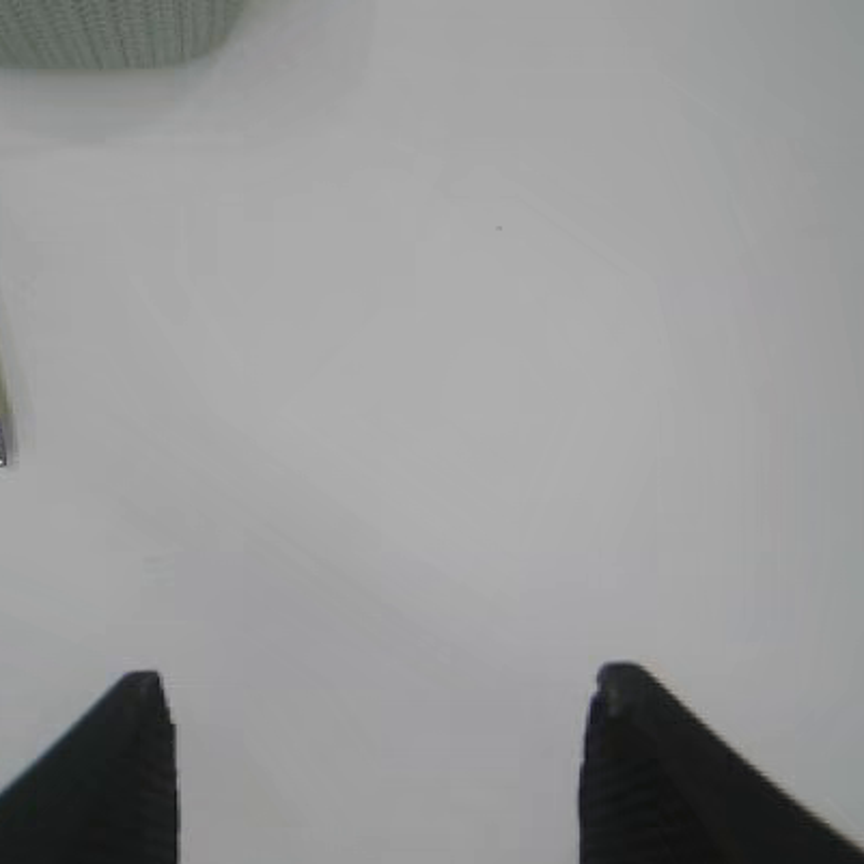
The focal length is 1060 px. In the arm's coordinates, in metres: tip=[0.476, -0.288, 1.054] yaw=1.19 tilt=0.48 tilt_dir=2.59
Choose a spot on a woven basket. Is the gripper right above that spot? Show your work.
Woven basket: at (24, 33)
Spot straight below the gripper: (295, 578)
Gap right in the picture: about -0.094 m
Gap up in the picture: about 0.192 m
Picture right, in the arm's axes = (cos(yaw), sin(yaw)) = (cos(1.19), sin(1.19)) = (0.372, 0.928)
Picture up, in the arm's axes = (-sin(yaw), cos(yaw)) = (-0.928, 0.372)
Move = gap right * picture right + gap up * picture up = -0.094 * (0.372, 0.928) + 0.192 * (-0.928, 0.372) = (-0.213, -0.016) m
New position = tip + move = (0.476, -0.288) + (-0.213, -0.016) = (0.263, -0.304) m
Distance to move = sqrt((-0.213)^2 + (-0.016)^2) = 0.214 m
Lined up (within 0.02 m)? 0.214 >= 0.02, so no
